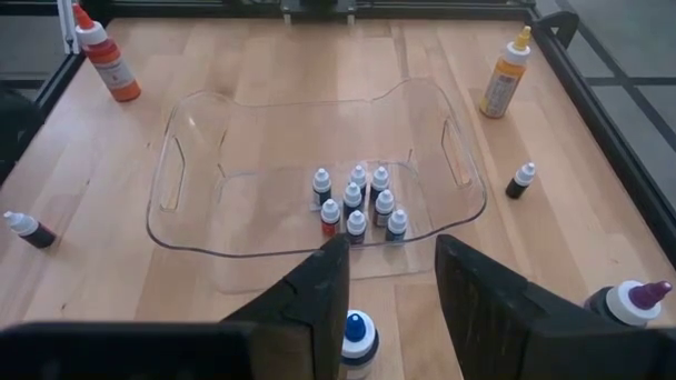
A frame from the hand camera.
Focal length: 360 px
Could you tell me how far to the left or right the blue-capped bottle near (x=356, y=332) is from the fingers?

left 0.4 inches

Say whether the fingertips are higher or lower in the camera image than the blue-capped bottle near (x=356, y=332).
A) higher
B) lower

A

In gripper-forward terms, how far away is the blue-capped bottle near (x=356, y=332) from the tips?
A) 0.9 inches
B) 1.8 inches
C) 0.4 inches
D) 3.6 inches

D

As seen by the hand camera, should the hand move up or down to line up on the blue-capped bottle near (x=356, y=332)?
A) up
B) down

B

